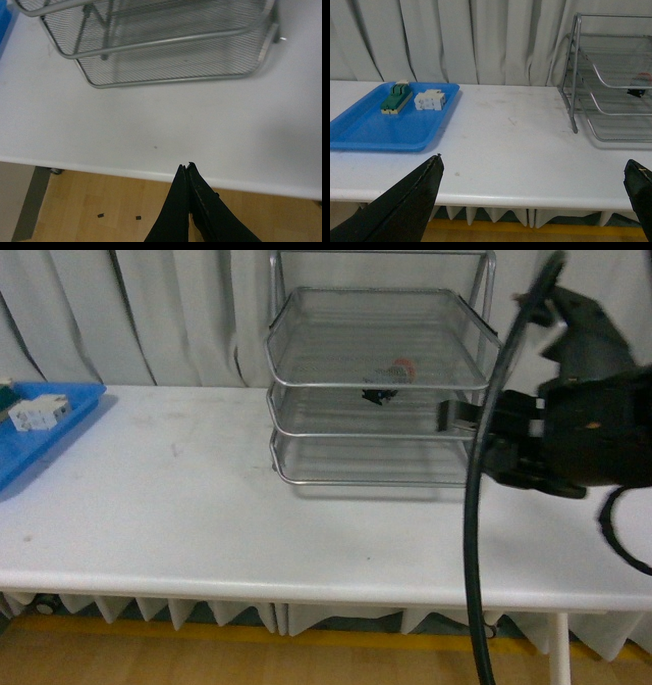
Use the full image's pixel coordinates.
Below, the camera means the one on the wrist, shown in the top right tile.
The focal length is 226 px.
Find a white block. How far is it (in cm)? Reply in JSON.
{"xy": [430, 100], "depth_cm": 62.5}
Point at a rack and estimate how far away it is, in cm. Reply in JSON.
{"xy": [576, 73], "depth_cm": 55.2}
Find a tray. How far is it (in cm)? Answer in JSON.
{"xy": [386, 126], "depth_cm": 57.3}
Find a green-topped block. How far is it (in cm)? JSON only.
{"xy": [396, 98], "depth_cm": 63.9}
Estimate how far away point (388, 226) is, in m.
0.064
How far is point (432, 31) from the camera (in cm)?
67.6
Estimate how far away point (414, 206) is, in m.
0.077
